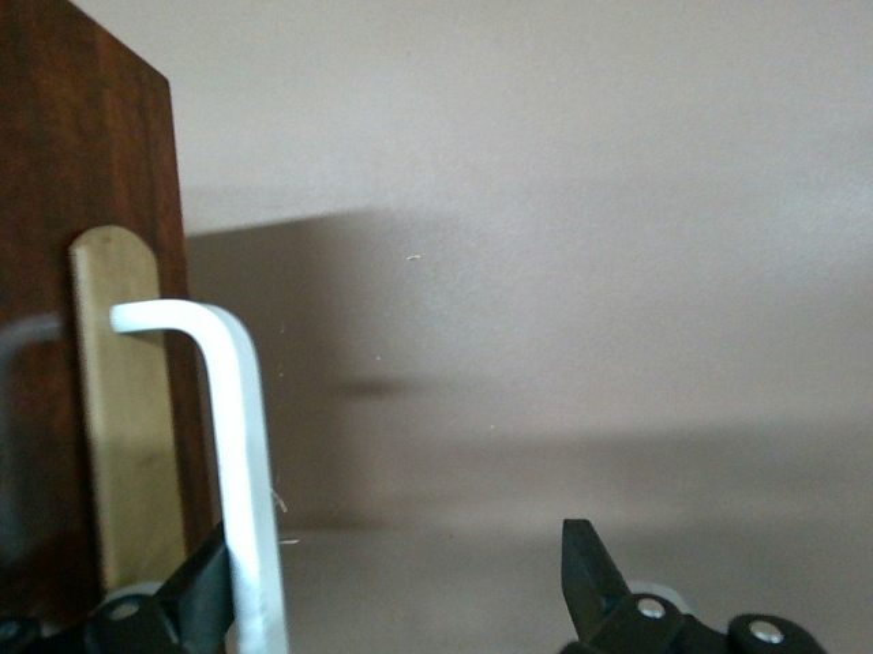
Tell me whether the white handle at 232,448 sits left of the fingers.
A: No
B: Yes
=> B
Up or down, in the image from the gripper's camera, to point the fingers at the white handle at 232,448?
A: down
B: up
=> B
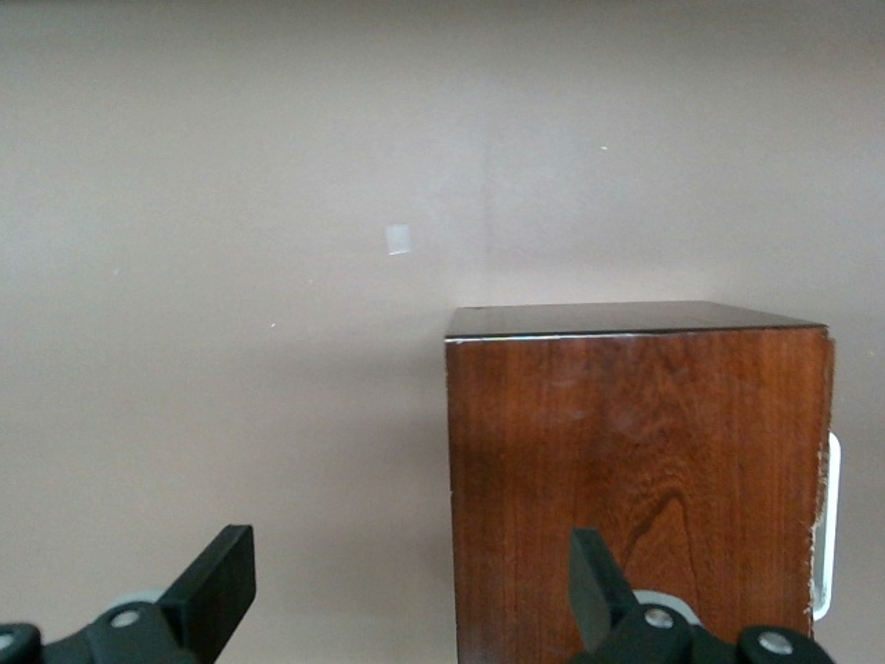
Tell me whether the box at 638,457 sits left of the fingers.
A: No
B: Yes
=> A
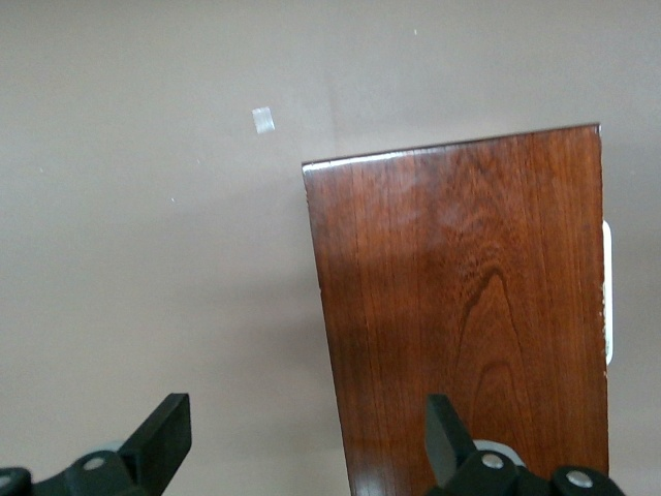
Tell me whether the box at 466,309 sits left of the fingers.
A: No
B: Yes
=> A
